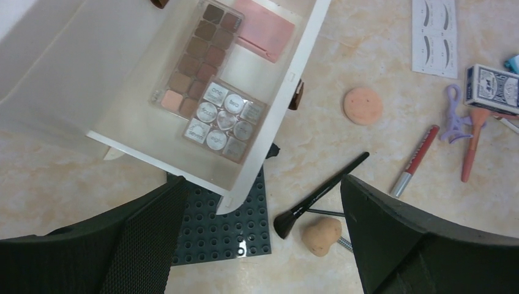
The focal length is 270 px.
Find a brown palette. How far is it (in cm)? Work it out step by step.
Pixel: (213, 37)
Opposite edges: (184, 51), (220, 69)
Size in the image = √((220 - 184)² + (69 - 51)²) = 40 px
Real size ≈ 4.3 cm
Depth = focal length · real size / size in the image = 270 · 4.3 / 40 = 29.0 cm
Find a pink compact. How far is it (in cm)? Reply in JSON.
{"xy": [267, 30], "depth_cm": 30.2}
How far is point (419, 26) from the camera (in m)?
0.44
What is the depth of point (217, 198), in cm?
34.2
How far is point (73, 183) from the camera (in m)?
0.33
